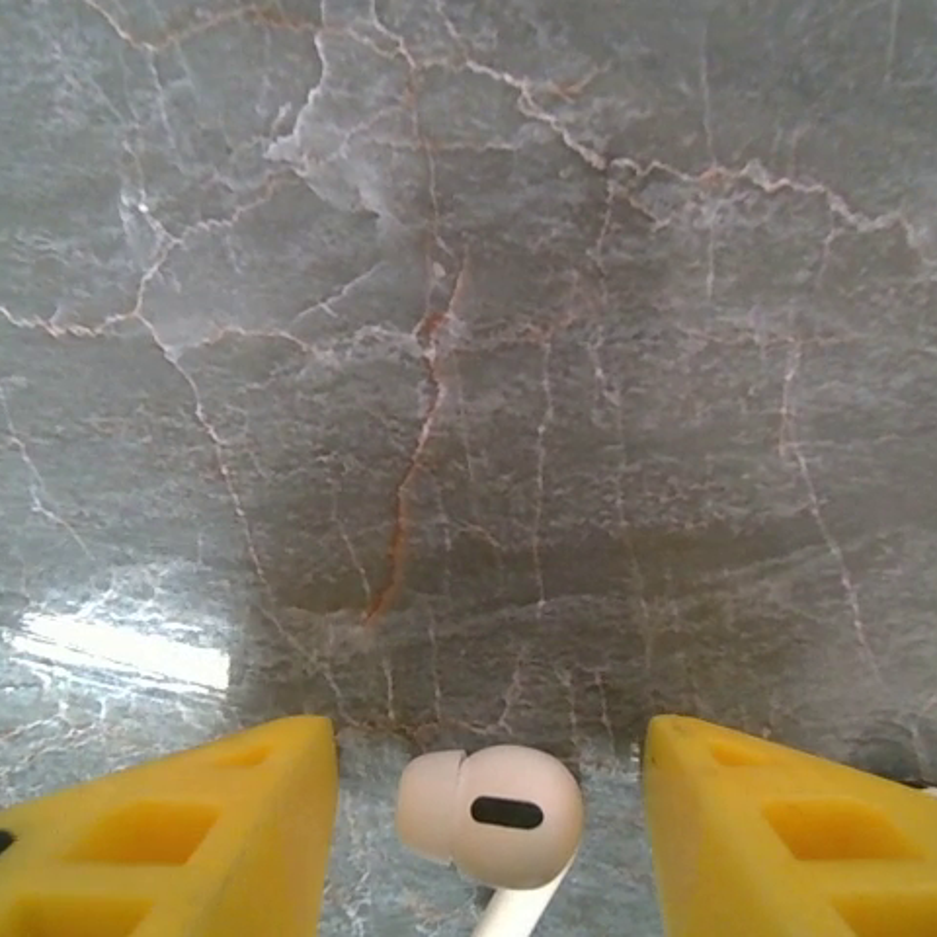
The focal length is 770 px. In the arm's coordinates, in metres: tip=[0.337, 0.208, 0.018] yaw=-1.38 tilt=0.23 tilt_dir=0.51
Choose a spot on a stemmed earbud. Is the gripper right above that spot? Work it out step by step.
Stemmed earbud: pixel (490, 809)
Spot straight below the gripper: (491, 749)
Error right in the picture ≈ 0.001 m
Error up in the picture ≈ -0.001 m
Picture right, in the arm's axes = (cos(yaw), sin(yaw)) = (cos(-1.38), sin(-1.38)) = (0.190, -0.982)
Picture up, in the arm's axes = (-sin(yaw), cos(yaw)) = (0.982, 0.190)
Move = error right · picture right + error up · picture up = 0.001 · (0.190, -0.982) + (-0.001) · (0.982, 0.190) = (-0.001, -0.001) m
New position = tip + move = (0.337, 0.208) + (-0.001, -0.001) = (0.336, 0.207) m
Distance to move = √((-0.001)² + (-0.001)²) = 0.001 m
Lined up (within 0.02 m)? 0.001 < 0.02, so yes
